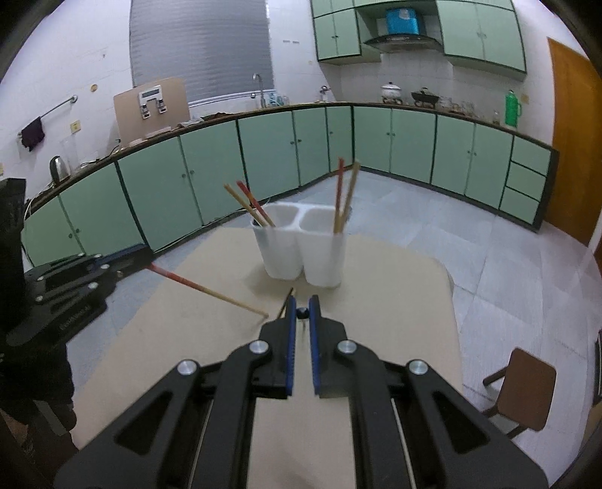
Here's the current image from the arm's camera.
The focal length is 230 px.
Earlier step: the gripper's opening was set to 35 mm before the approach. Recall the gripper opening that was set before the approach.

The gripper opening was set to 35 mm.

Which has the larger distance to the camera, the counter at x=394, y=301 or the point at x=132, y=179?

the point at x=132, y=179

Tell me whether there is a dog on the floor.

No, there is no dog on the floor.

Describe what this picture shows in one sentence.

A wide-angle view of a kitchen with green cabinets, where gripper jaws reach over a beige table holding a white two-compartment container with sticks in it, while another gripper on the left holds a stick.

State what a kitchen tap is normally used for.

It is used to turn a flow of water on and off, for example for washing dishes.

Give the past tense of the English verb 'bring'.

The past tense of 'bring' is 'brought'.

Check whether the point at x=361, y=277 lies at a greater depth than the point at x=490, y=268. True or false?

false

